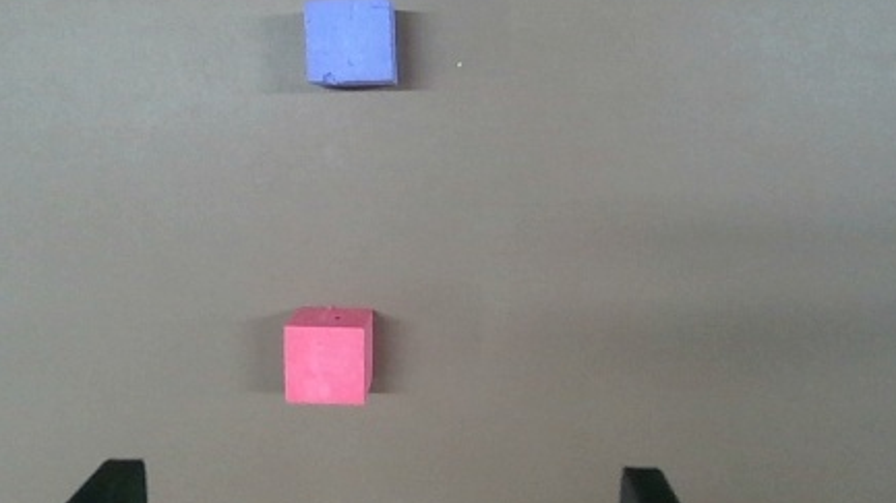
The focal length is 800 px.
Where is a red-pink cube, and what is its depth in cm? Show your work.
Position in the image: (325, 357)
Edge pixels: (284, 356), (373, 356)
Size in pixels = 373 - 284 = 89 px
Actual size ~ 6.6 cm
Distance from the camera = focal length * actual size / size in pixels = 800 * 6.6 / 89 = 59.3 cm
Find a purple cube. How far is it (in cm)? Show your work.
Position in the image: (352, 44)
Edge pixels: (305, 44), (396, 40)
Size in pixels = sqrt((396 - 305)**2 + (44 - 40)**2) = 91 px
Actual size ~ 6.4 cm
Distance from the camera = focal length * actual size / size in pixels = 800 * 6.4 / 91 = 56.3 cm
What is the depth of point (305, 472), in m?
0.66
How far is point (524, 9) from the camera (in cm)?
62.0
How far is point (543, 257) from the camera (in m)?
0.64
